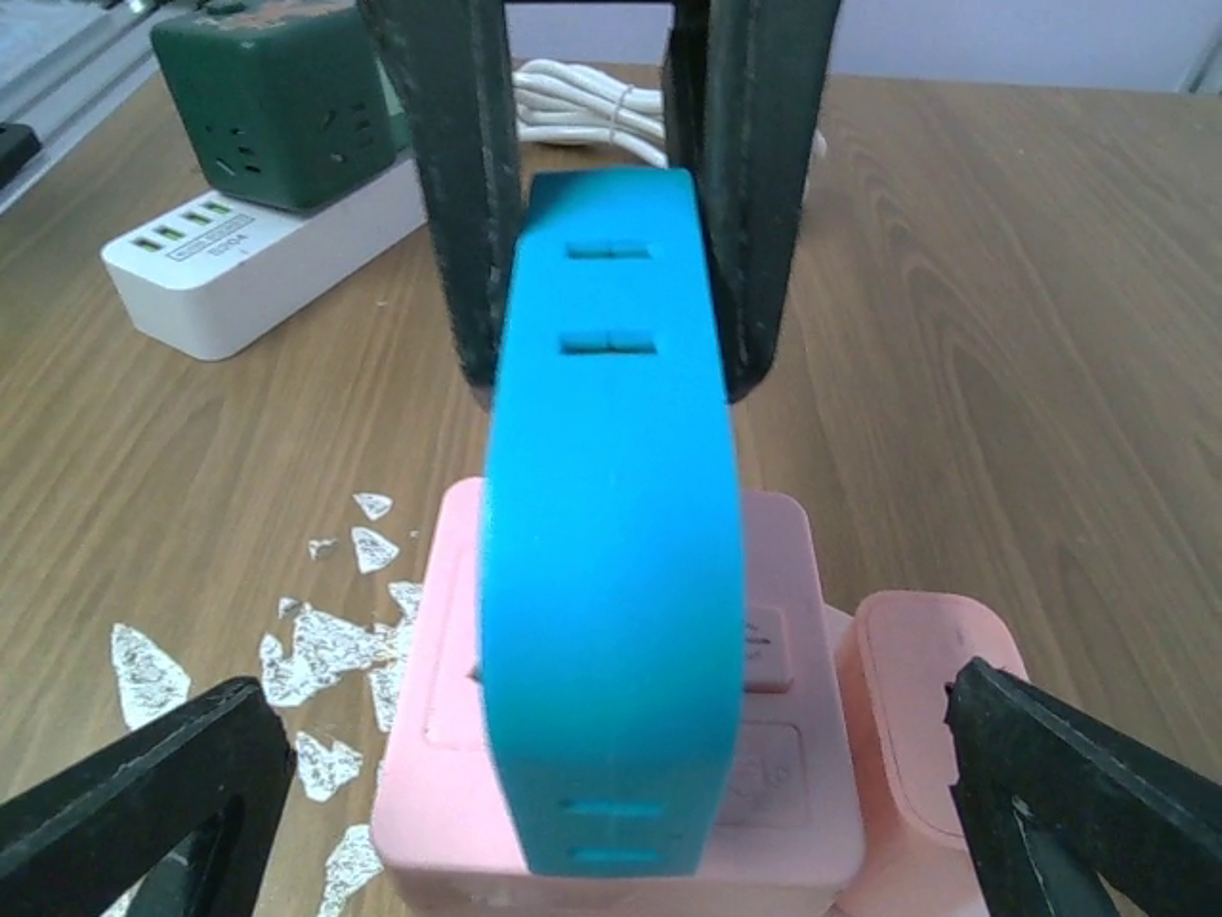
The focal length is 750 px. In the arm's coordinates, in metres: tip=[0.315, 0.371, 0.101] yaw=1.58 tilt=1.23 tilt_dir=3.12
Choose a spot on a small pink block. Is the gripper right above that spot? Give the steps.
Small pink block: pixel (787, 845)
Where the gripper would land: (617, 718)
Gap right in the picture ≈ 0.020 m
Gap up in the picture ≈ -0.015 m
Picture right, in the arm's axes = (cos(yaw), sin(yaw)) = (cos(1.58), sin(1.58)) = (-0.009, 1.000)
Picture up, in the arm's axes = (-sin(yaw), cos(yaw)) = (-1.000, -0.009)
Move = gap right · picture right + gap up · picture up = 0.020 · (-0.009, 1.000) + (-0.015) · (-1.000, -0.009) = (0.015, 0.020) m
Goal = tip + move = (0.315, 0.371) + (0.015, 0.020) = (0.330, 0.391) m
Length of the move = √(0.015² + 0.020²) = 0.025 m
Lined up (within 0.02 m)? 0.025 ≥ 0.02, so no
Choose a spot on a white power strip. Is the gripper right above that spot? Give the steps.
White power strip: pixel (210, 276)
Where the gripper would land: (617, 718)
Gap right in the picture ≈ -0.132 m
Gap up in the picture ≈ 0.180 m
Picture right, in the arm's axes = (cos(yaw), sin(yaw)) = (cos(1.58), sin(1.58)) = (-0.009, 1.000)
Picture up, in the arm's axes = (-sin(yaw), cos(yaw)) = (-1.000, -0.009)
Move = gap right · picture right + gap up · picture up = -0.132 · (-0.009, 1.000) + 0.180 · (-1.000, -0.009) = (-0.179, -0.134) m
Goal = tip + move = (0.315, 0.371) + (-0.179, -0.134) = (0.136, 0.237) m
Length of the move = √((-0.179)² + (-0.134)²) = 0.224 m
Lined up (within 0.02 m)? 0.224 ≥ 0.02, so no
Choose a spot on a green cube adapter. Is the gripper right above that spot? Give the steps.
Green cube adapter: pixel (277, 85)
Where the gripper would land: (617, 718)
Gap right in the picture ≈ -0.109 m
Gap up in the picture ≈ 0.217 m
Picture right, in the arm's axes = (cos(yaw), sin(yaw)) = (cos(1.58), sin(1.58)) = (-0.009, 1.000)
Picture up, in the arm's axes = (-sin(yaw), cos(yaw)) = (-1.000, -0.009)
Move = gap right · picture right + gap up · picture up = -0.109 · (-0.009, 1.000) + 0.217 · (-1.000, -0.009) = (-0.216, -0.111) m
Goal = tip + move = (0.315, 0.371) + (-0.216, -0.111) = (0.099, 0.260) m
Length of the move = √((-0.216)² + (-0.111)²) = 0.243 m
Lined up (within 0.02 m)? 0.243 ≥ 0.02, so no
